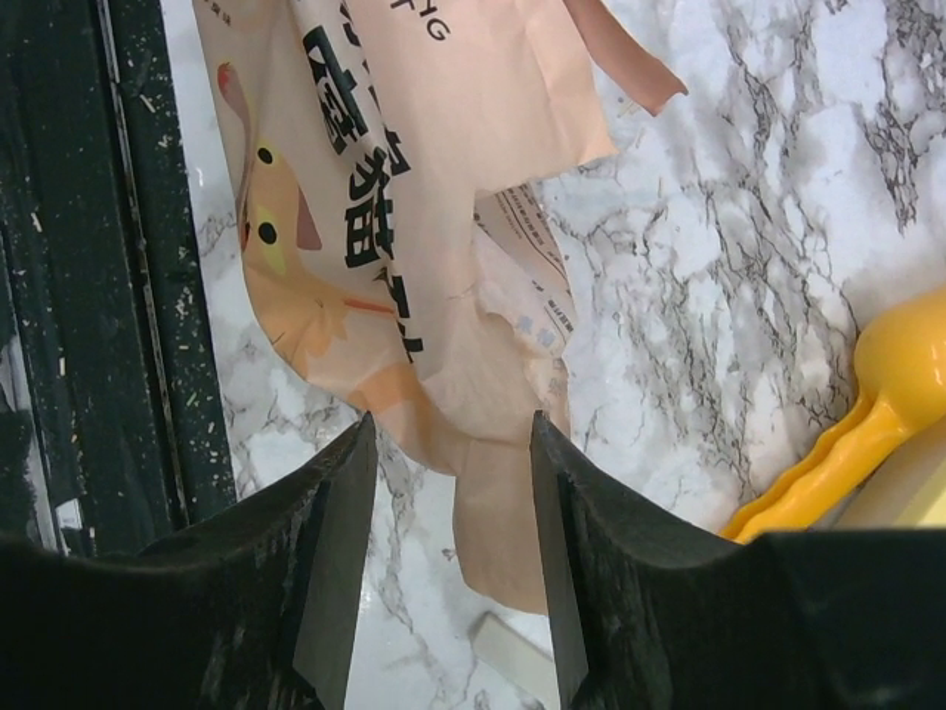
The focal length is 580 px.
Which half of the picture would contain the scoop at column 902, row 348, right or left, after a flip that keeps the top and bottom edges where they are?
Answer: Left.
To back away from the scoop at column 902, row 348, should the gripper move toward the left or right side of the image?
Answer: Left.
